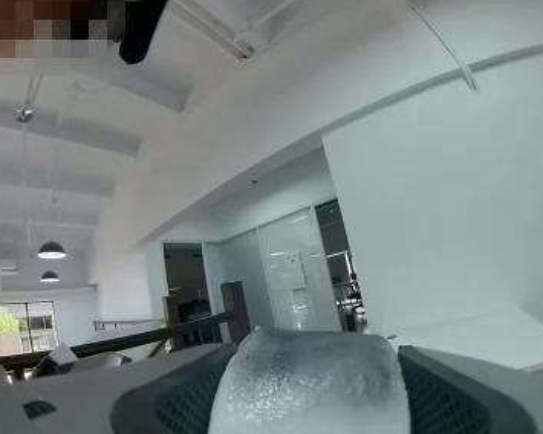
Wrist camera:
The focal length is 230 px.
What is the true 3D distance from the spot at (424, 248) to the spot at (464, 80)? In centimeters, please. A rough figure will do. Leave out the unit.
112
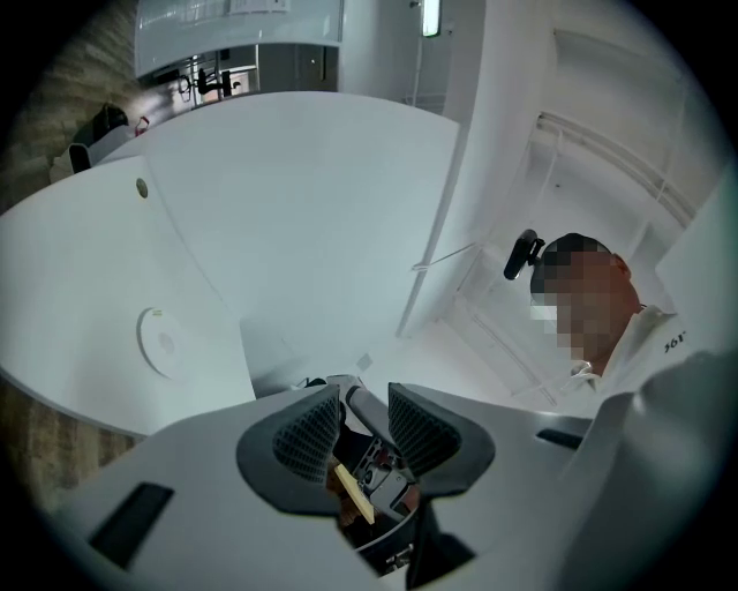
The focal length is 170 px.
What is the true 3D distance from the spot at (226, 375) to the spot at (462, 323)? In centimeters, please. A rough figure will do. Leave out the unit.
289
